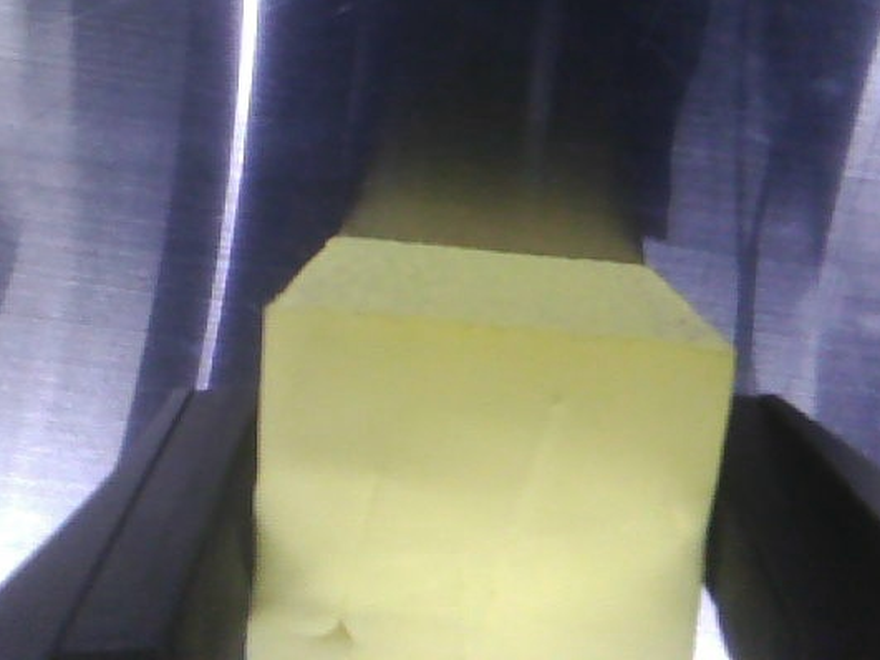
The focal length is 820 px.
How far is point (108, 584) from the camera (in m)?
0.068
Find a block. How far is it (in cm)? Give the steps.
Pixel: (483, 445)
Edges: (259, 446), (718, 468)
Apparent size = √((718 - 259)² + (468 - 446)²) = 460 px
Real size ≈ 4.9 cm
Distance = focal length × real size / apparent size = 820 × 4.9 / 460 = 8.7 cm
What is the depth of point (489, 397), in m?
0.084
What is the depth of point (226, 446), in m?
0.086
